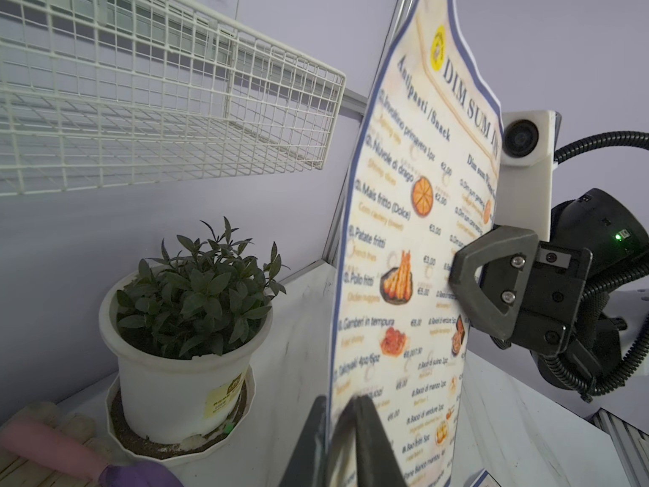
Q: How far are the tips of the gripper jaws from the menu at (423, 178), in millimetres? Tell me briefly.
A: The menu at (423, 178) lies roughly 83 millimetres from the fingertips.
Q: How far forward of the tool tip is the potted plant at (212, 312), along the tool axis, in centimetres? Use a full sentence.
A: Measured along the approach axis, the fingertips are short of the potted plant at (212, 312) by 14.9 centimetres.
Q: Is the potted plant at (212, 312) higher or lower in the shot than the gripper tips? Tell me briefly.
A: The potted plant at (212, 312) is higher in the shot.
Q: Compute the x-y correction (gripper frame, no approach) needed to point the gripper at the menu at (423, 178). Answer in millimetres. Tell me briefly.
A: Go 29 millimetres to the right and 62 millimetres up.
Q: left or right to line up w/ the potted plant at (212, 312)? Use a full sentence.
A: With respect to the fingers, the potted plant at (212, 312) is located on the left.
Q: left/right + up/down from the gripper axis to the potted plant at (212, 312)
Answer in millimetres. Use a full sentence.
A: Move the gripper 126 millimetres to the left and 80 millimetres down.
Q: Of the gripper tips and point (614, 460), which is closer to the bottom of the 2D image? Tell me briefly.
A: Point (614, 460) is nearer the bottom of the 2D image than the gripper tips.
